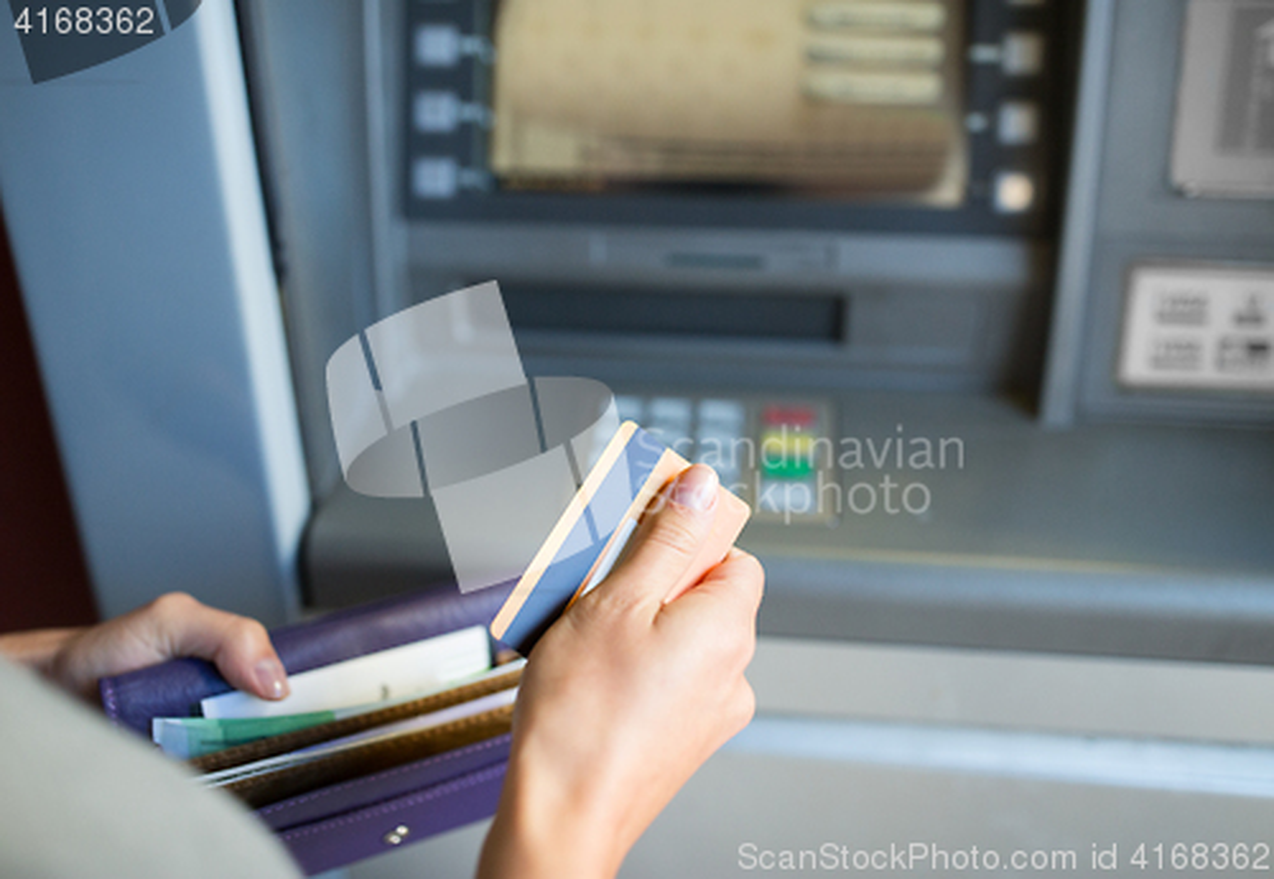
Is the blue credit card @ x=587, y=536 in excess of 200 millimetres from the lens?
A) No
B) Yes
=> B) Yes
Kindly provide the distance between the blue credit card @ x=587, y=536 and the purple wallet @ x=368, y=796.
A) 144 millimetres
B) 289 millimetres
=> A) 144 millimetres
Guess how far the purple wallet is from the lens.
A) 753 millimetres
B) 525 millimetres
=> B) 525 millimetres
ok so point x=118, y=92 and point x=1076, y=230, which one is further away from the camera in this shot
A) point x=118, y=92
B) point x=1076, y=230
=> B) point x=1076, y=230
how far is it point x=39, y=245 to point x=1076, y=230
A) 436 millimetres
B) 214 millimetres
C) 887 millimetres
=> A) 436 millimetres
